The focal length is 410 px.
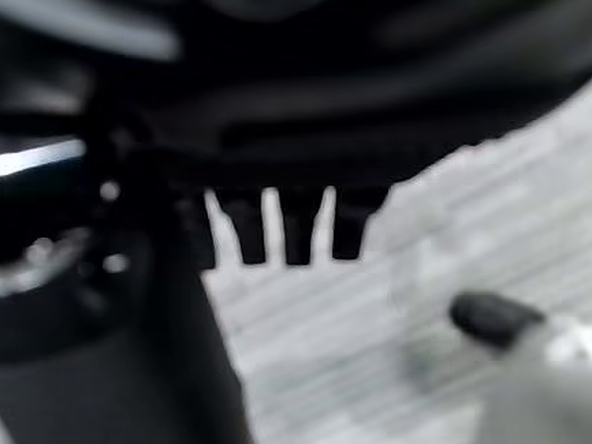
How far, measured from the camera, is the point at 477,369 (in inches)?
22.12

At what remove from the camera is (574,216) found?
0.575 meters

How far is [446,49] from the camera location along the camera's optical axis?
0.163 feet

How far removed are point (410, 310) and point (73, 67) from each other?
0.598 metres

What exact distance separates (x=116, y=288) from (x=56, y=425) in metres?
0.024

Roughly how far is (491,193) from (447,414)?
1.058 feet

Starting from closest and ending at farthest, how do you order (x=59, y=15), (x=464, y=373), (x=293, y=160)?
1. (x=59, y=15)
2. (x=293, y=160)
3. (x=464, y=373)

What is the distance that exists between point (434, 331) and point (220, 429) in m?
0.564

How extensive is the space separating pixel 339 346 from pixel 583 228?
14.82 inches

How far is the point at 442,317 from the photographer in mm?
583

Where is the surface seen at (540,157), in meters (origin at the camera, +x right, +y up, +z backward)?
(0.346, 0.089, -0.596)

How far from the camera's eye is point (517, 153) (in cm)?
60.2

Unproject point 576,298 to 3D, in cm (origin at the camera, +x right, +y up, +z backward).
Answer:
(38.4, -10.6, -55.7)

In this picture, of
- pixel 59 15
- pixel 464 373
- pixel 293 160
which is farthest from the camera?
pixel 464 373

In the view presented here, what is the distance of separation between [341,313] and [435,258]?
0.160 metres

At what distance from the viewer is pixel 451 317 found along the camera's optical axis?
50.4cm

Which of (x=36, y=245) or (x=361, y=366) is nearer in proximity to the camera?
(x=36, y=245)

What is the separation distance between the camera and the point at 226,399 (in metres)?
0.077

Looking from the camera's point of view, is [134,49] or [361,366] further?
[361,366]

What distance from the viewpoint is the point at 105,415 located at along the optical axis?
0.201 ft

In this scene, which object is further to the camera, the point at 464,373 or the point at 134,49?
the point at 464,373

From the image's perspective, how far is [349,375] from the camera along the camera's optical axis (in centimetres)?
59.8

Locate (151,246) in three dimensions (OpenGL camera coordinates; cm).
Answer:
(-2.3, -0.4, -6.5)
